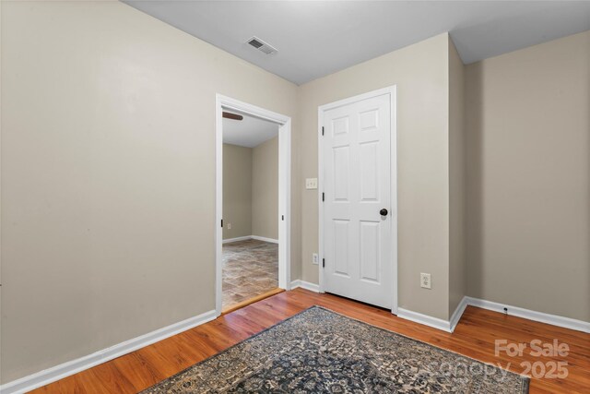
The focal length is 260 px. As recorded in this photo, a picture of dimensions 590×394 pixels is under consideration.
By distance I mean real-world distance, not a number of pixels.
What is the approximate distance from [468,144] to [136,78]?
320 cm

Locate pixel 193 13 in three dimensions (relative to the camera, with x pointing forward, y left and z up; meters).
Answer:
(2.03, 0.78, 1.41)

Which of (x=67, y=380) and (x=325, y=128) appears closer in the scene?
(x=67, y=380)

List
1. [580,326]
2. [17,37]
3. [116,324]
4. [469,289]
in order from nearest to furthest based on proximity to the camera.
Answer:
[17,37] < [116,324] < [580,326] < [469,289]

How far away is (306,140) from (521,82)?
221 cm

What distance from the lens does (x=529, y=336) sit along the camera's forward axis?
2.18 meters

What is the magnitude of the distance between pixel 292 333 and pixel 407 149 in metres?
1.94

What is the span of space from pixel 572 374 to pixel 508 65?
103 inches

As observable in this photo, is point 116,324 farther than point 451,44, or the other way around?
point 451,44

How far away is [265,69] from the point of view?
295 cm

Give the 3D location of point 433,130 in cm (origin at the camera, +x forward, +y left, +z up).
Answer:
(235, -124, 59)

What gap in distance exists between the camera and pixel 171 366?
1.79m

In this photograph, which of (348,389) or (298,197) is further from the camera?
(298,197)

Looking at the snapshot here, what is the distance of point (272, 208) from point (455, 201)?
15.9 ft

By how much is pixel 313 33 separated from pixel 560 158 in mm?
2467

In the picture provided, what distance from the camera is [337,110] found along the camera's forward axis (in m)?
3.00

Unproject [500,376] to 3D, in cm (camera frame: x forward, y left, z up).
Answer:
(166, -129, -113)

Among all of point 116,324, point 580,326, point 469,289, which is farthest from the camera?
point 469,289

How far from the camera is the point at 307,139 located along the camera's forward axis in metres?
3.29

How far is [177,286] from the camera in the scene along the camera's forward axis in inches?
88.2

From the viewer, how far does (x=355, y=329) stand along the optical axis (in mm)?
2258

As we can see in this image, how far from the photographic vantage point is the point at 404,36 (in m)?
2.34

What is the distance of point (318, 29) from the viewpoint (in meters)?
2.22
